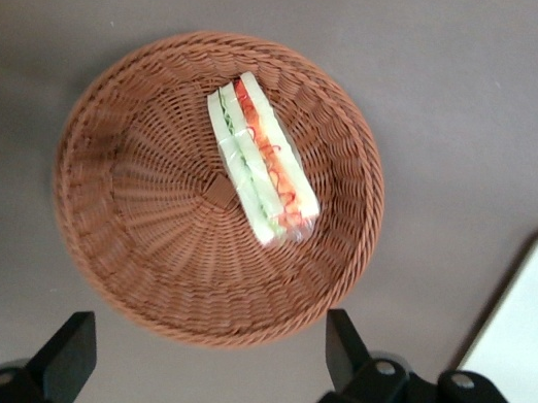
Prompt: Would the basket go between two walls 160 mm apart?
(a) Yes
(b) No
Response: b

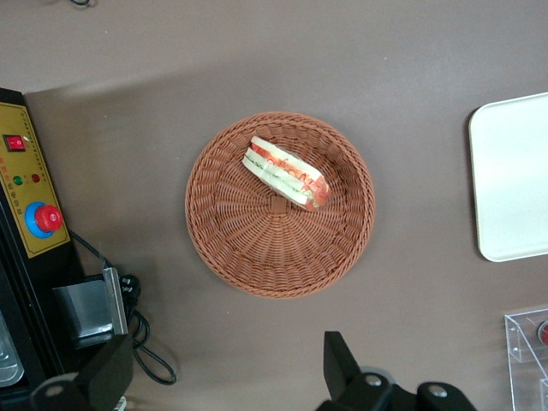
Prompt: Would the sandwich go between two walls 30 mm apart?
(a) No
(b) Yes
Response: a

